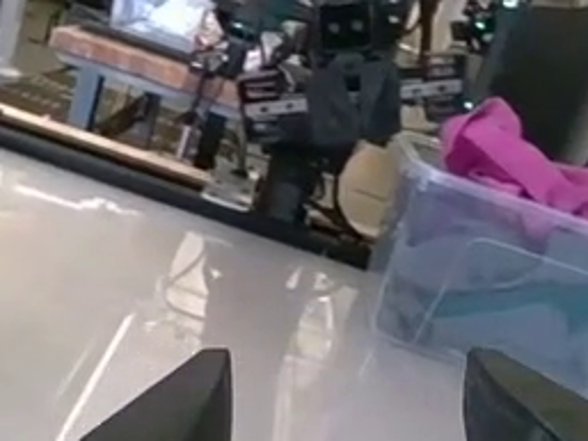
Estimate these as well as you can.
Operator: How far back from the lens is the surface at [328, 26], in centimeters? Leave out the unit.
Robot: 59.4
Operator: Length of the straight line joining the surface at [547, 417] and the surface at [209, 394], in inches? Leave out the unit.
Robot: 1.5
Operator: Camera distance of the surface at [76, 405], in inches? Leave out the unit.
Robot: 15.6
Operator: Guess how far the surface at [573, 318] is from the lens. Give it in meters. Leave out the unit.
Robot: 0.594
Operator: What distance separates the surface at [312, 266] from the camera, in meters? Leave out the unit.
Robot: 0.725
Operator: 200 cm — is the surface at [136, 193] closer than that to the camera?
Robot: Yep.
